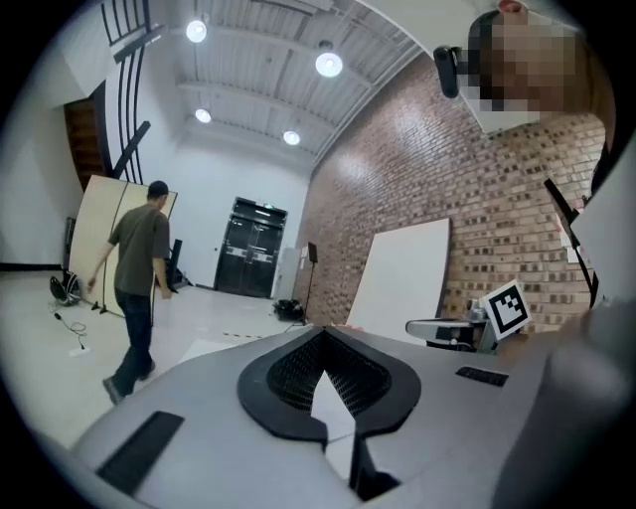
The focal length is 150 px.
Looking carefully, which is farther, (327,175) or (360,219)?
(327,175)

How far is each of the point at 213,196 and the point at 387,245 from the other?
547.4 cm

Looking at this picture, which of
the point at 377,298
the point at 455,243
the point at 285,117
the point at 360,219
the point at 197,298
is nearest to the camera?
the point at 455,243

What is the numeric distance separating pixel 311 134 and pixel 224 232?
15.371 ft

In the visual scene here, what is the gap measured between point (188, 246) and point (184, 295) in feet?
6.104

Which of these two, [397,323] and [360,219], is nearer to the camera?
[397,323]

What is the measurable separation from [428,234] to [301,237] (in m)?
4.165

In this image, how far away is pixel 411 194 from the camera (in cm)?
144.5

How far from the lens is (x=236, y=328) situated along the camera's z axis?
220.3 centimetres

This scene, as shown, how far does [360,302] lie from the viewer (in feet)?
4.955

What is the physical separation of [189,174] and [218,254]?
303.2 centimetres

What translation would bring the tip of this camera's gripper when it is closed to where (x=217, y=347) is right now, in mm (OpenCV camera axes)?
(-460, 358, 403)

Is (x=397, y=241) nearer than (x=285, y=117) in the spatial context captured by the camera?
Yes

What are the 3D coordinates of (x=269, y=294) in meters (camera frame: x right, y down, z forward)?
(-1.822, 1.488, 5.077)

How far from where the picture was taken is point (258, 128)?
4534mm

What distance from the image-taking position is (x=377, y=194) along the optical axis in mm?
1989

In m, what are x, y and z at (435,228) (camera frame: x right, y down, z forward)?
(0.967, -0.210, 1.084)

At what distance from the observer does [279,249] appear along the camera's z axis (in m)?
5.342

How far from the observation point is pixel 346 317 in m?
1.994

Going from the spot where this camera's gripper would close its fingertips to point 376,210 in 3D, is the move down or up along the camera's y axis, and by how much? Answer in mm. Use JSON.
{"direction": "up", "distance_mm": 637}

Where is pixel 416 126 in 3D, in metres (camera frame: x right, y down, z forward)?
(1.257, -1.663, 1.425)

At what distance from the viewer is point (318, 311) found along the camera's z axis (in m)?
2.756

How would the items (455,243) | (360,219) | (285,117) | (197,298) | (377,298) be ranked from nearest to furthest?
(455,243), (377,298), (360,219), (197,298), (285,117)

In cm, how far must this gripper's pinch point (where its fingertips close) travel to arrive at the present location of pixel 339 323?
223.0

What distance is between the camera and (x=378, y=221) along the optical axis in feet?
6.125

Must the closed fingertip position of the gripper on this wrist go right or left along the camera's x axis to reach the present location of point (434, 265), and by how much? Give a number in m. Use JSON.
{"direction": "right", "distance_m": 0.847}

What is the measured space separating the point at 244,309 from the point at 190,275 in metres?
2.448
